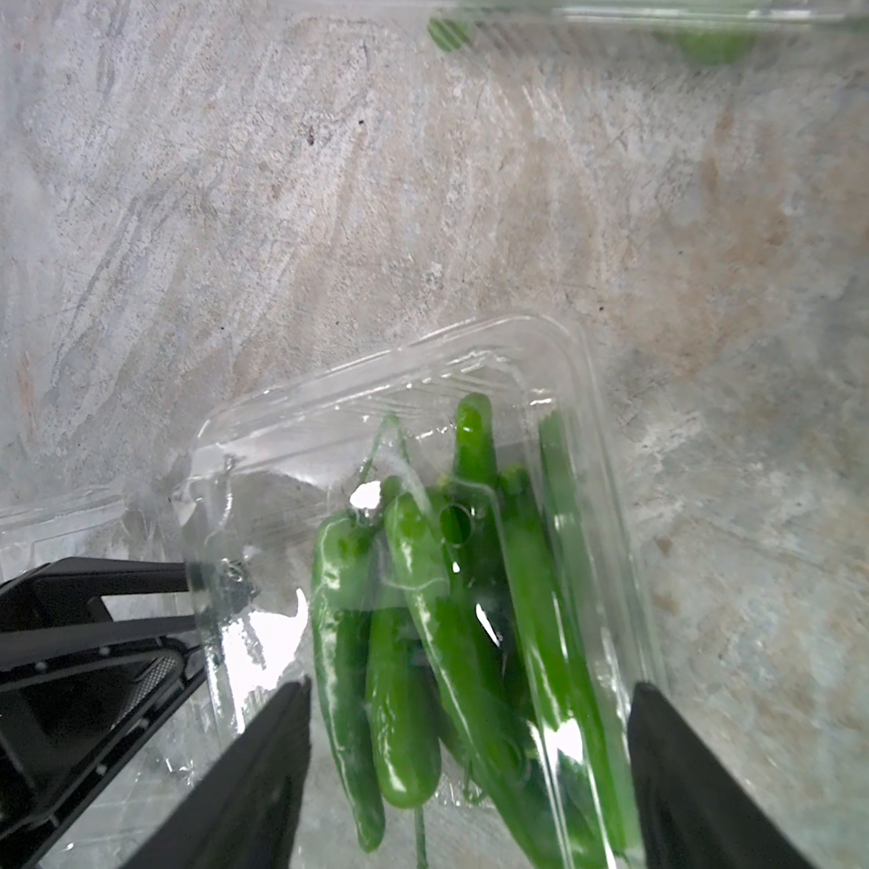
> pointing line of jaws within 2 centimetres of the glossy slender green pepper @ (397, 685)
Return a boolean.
false
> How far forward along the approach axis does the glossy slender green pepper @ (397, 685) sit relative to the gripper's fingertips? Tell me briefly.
Still 3.8 centimetres.
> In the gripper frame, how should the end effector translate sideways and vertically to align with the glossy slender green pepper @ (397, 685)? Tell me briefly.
You'd move 2.7 centimetres to the left and 4.3 centimetres down.
